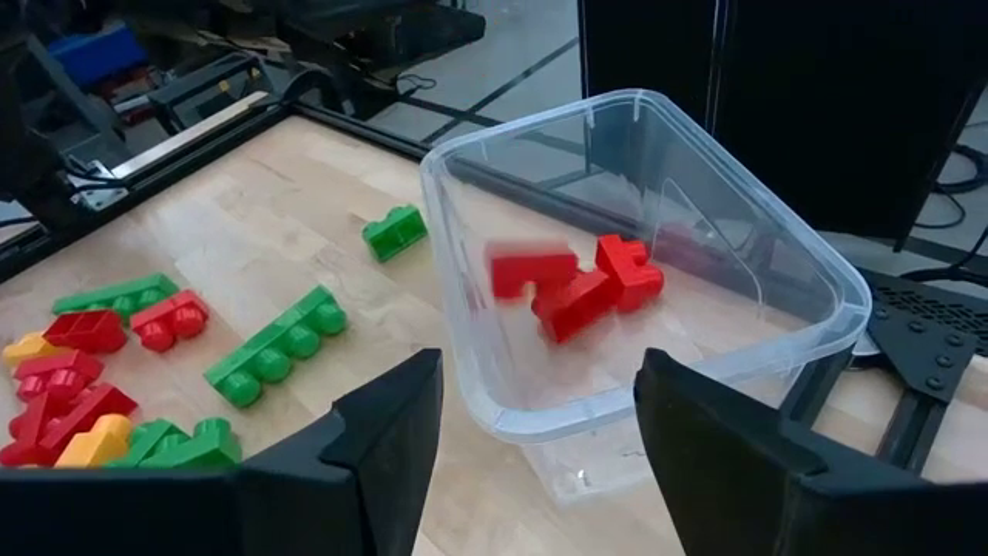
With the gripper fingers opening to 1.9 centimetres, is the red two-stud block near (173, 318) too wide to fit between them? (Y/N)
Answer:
Y
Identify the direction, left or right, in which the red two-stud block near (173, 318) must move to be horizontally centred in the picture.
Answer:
right
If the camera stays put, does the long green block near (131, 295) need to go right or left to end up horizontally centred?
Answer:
right
